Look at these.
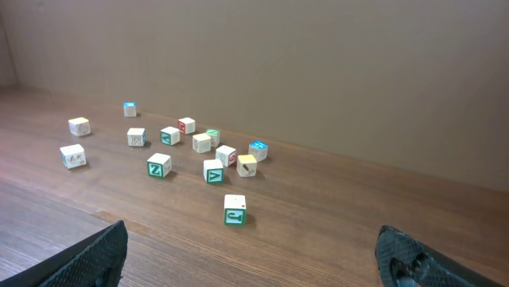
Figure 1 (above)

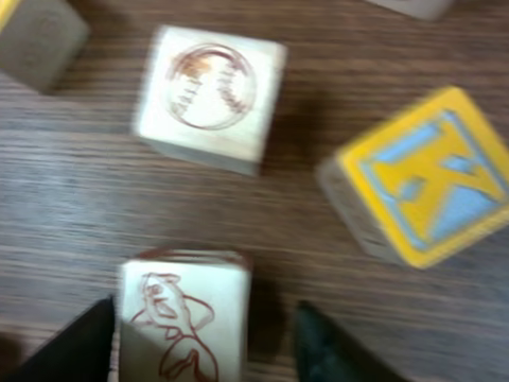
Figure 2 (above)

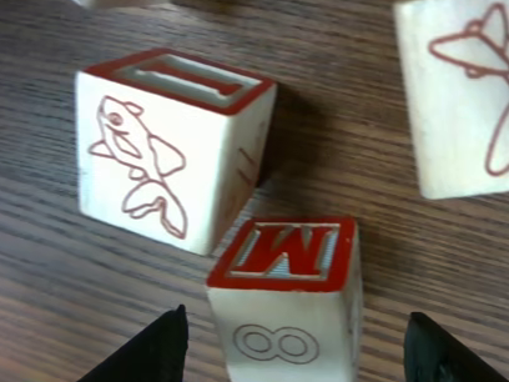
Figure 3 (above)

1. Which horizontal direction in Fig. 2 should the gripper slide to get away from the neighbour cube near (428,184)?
left
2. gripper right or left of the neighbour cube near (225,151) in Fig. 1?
right
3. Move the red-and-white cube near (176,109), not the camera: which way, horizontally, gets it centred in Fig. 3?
right
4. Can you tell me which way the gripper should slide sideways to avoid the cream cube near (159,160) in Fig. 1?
right
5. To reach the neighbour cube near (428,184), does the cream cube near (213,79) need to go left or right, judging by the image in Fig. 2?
right
